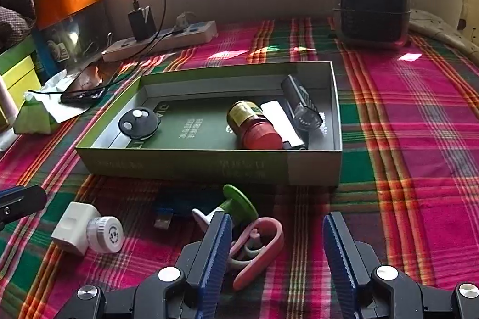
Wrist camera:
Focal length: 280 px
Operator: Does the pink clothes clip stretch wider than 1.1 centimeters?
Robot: Yes.
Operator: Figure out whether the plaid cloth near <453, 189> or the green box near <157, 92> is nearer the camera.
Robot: The plaid cloth.
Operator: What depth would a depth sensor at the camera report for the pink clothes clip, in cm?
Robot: 17.0 centimeters.
